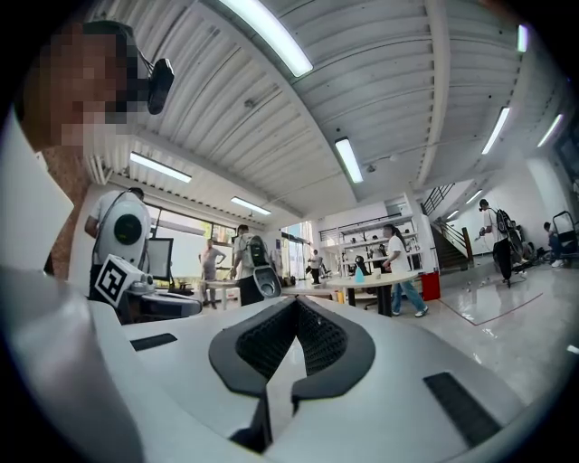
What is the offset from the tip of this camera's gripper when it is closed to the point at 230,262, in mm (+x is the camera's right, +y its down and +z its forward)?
(-2340, 1120, 4458)

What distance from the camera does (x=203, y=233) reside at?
392.5 cm

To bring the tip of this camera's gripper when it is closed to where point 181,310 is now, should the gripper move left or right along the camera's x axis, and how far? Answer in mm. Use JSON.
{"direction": "left", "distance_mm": 182}

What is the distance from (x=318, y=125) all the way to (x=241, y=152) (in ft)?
4.549

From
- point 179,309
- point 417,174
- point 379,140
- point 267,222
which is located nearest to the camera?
point 179,309

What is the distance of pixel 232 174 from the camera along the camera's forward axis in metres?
2.626

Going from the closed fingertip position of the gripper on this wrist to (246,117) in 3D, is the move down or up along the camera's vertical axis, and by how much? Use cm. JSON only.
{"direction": "up", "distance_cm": 163.7}

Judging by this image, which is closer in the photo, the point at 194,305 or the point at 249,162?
the point at 194,305

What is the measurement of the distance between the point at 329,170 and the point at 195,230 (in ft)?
13.810

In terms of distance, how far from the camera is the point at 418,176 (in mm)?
2759

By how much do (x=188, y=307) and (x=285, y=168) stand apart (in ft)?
9.320

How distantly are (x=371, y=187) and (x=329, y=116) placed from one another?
246.3 cm

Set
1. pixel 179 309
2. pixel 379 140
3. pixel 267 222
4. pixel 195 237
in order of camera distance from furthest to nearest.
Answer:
pixel 267 222
pixel 195 237
pixel 379 140
pixel 179 309

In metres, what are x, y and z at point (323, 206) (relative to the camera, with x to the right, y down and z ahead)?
(0.926, -0.781, 4.419)

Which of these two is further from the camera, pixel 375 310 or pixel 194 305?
pixel 375 310

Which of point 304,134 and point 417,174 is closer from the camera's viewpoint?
point 304,134

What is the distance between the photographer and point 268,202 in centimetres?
350.8

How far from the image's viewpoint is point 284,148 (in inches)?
84.91

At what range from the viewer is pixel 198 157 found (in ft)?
6.616

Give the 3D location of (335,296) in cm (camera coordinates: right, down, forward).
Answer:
(109.8, 182.7, 347.9)

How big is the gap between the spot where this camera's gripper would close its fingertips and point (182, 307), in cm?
20.6

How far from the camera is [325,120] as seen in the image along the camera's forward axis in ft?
5.469

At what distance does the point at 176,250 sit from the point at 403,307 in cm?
567.6

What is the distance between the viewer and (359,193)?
12.161 ft

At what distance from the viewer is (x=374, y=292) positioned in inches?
103.72

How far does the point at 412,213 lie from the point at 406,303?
200.9 cm

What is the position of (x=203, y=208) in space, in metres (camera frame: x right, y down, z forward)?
(-2.867, -0.677, 3.736)
